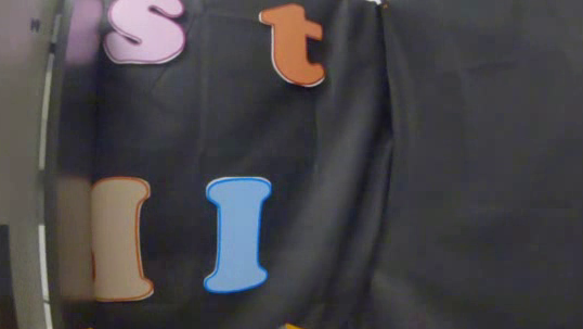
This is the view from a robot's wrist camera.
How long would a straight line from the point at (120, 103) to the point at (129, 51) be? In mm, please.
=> Approx. 143 mm.
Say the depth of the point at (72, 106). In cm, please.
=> Approx. 38.5 cm.
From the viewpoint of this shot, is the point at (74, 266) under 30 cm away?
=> No.
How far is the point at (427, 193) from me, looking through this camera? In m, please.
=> Approx. 0.866 m.
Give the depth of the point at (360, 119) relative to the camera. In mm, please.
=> Approx. 949 mm.
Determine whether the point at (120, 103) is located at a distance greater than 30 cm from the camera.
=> Yes.
